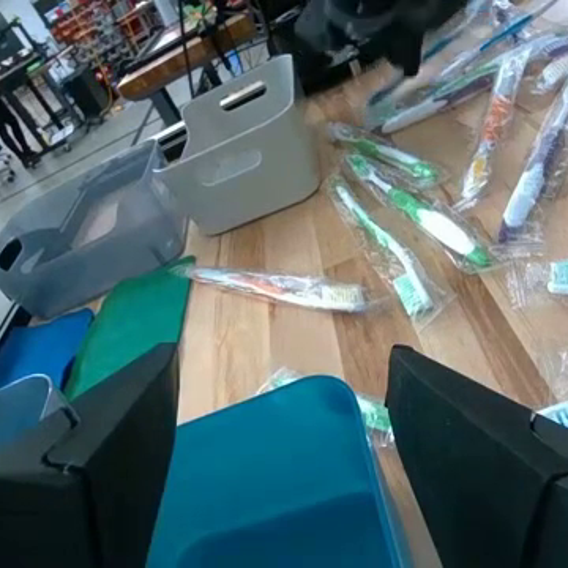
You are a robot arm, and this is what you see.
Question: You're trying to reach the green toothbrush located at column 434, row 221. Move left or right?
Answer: right

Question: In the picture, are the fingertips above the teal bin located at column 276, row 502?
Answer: Yes.

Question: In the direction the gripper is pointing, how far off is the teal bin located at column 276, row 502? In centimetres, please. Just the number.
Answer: 9.0

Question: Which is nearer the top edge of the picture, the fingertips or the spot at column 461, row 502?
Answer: The fingertips.

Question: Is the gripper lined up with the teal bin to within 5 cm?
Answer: No.

